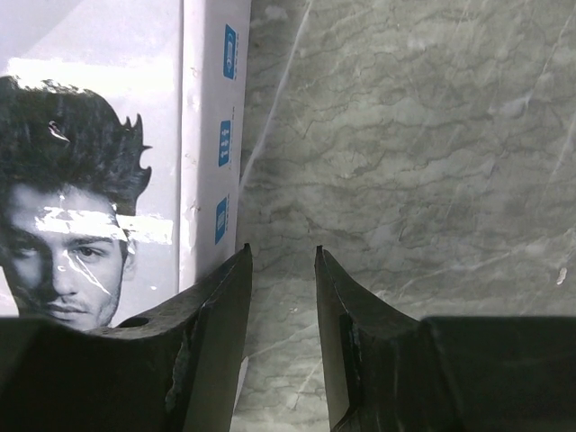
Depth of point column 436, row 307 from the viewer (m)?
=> 0.175 m
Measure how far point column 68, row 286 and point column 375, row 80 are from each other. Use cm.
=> 13.9 cm
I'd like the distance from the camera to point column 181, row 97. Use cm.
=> 10.0 cm
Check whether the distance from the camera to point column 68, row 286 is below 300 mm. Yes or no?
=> yes
